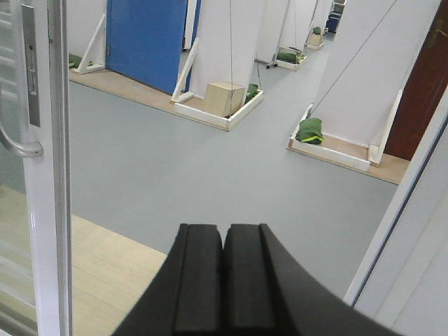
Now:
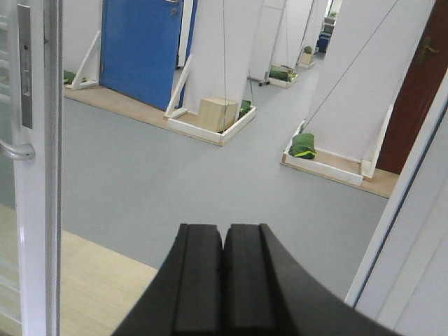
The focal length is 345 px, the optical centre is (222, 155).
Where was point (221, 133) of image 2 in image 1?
[228, 118]
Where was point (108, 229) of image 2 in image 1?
[117, 215]
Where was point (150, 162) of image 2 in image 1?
[157, 147]
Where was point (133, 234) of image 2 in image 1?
[141, 220]
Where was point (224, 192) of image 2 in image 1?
[230, 177]
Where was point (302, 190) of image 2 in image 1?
[308, 175]
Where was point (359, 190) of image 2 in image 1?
[366, 176]
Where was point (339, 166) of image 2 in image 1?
[346, 152]
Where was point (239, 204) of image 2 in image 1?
[245, 190]
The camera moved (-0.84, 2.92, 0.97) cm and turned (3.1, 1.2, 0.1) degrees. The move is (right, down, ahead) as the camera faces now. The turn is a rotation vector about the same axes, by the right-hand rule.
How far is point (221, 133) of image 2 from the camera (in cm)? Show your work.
Same point in image 1: (228, 118)
Lens distortion: small
Without the rotation = (228, 118) rotated by (-3.1, -1.2, -0.1) degrees = (221, 137)
Parallax in y = 137 − 133 = 4 px, too small to triangulate
Estimated depth ≈ 292.4 cm
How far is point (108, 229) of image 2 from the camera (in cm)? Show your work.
Same point in image 1: (117, 215)
Lens distortion: small
Without the rotation = (117, 215) rotated by (-3.1, -1.2, -0.1) degrees = (108, 235)
Parallax in y = 235 − 229 = 6 px, too small to triangulate
Estimated depth ≈ 164.3 cm
